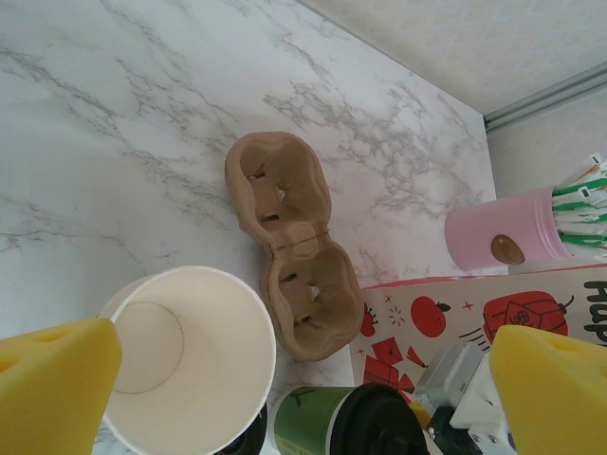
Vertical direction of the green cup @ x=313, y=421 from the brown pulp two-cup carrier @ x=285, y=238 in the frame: down
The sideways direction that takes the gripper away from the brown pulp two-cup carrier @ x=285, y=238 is right.
